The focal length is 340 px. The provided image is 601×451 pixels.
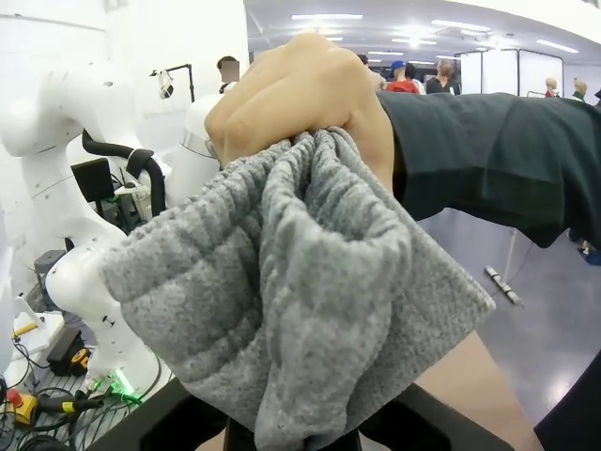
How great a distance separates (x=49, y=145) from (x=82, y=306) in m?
0.356

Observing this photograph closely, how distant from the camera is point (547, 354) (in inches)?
59.43

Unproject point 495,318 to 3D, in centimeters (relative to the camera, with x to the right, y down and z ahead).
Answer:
(123.9, 53.6, 188.4)

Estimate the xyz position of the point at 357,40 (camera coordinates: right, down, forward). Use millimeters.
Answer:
(1015, -3482, 5391)

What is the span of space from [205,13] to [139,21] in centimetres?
82.5

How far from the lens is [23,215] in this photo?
2261 mm

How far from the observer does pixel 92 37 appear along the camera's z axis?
294.9cm

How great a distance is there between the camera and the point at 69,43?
2.585m

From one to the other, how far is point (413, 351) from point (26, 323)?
3.889 ft

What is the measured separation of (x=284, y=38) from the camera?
18.084 feet

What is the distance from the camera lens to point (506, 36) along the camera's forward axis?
413.3cm

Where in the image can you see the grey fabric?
[300, 292]

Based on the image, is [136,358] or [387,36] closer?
[136,358]

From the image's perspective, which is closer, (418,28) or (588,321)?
(588,321)

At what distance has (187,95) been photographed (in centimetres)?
233.1

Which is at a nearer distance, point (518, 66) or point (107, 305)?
point (107, 305)

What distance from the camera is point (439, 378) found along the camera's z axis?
560mm

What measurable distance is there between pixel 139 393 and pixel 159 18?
4.059 meters
